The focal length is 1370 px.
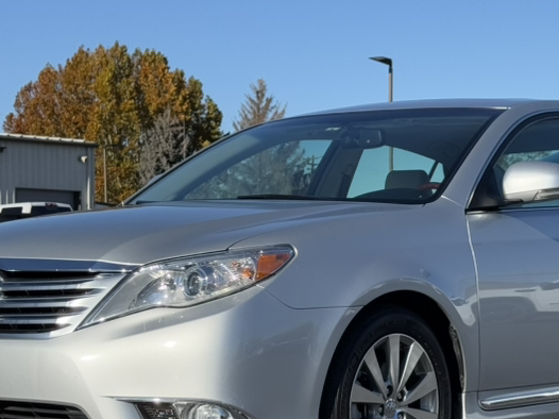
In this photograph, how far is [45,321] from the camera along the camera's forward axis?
4.68 metres

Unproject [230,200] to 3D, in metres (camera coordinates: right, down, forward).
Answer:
(-0.21, -0.04, 5.80)

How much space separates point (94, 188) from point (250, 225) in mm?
46950

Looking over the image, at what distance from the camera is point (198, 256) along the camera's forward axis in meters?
4.70

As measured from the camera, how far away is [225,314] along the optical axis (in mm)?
4562

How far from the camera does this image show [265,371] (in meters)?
4.62

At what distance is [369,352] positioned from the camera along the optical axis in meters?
4.97

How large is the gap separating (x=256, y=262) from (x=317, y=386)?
1.58 ft

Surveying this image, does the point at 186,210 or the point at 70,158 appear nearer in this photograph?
the point at 186,210

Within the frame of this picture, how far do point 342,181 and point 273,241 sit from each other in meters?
1.19

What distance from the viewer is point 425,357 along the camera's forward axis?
5197 mm

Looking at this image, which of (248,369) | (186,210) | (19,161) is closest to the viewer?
(248,369)

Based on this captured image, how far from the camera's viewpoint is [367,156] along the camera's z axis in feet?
19.9

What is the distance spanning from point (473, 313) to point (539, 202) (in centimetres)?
78

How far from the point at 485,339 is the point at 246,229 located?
116 cm

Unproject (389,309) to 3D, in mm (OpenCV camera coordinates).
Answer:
(409, 373, 5090)

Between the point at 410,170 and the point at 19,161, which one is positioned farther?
the point at 19,161

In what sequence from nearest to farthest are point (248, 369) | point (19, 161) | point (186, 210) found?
point (248, 369)
point (186, 210)
point (19, 161)

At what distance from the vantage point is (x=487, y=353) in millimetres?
5403

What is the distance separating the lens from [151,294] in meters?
4.63

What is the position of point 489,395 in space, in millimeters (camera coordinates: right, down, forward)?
(840, 743, 5458)

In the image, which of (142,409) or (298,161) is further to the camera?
(298,161)

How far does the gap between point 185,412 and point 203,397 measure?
10 cm
